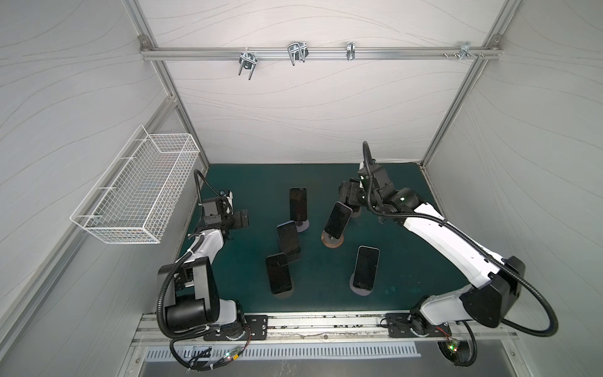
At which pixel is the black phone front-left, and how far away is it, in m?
(277, 266), 0.750 m
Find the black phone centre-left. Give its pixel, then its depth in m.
(288, 235), 0.822 m
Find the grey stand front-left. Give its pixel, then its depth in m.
(283, 295), 0.807 m
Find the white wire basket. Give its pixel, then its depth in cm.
(138, 196), 70.4 cm
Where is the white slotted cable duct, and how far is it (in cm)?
(201, 355), 72.3 cm
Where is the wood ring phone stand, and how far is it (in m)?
(329, 241), 0.950 m
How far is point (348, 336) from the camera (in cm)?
74.2
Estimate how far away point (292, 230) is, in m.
0.827
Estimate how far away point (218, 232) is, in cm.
63.0
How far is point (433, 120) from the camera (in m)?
1.083
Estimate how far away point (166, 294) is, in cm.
43.0
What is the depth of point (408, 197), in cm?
54.2
